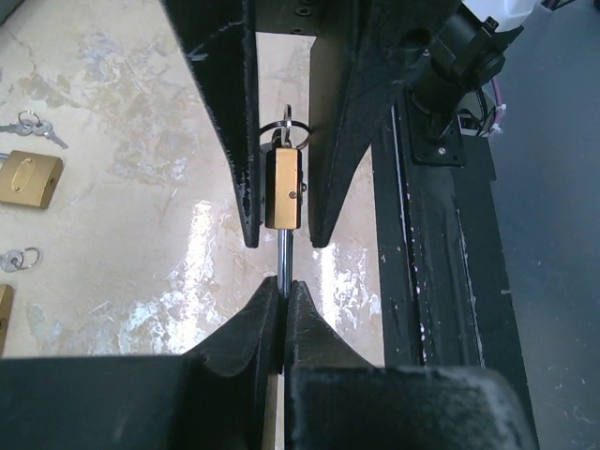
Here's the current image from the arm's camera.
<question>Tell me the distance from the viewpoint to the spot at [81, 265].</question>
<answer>~349 mm</answer>
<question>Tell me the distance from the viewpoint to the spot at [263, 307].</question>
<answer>~108 mm</answer>
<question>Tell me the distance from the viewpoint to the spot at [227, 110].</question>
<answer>~93 mm</answer>
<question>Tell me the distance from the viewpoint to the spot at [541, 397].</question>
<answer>~372 mm</answer>
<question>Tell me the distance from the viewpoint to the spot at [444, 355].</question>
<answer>~374 mm</answer>
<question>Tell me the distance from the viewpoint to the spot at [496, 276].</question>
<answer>~415 mm</answer>
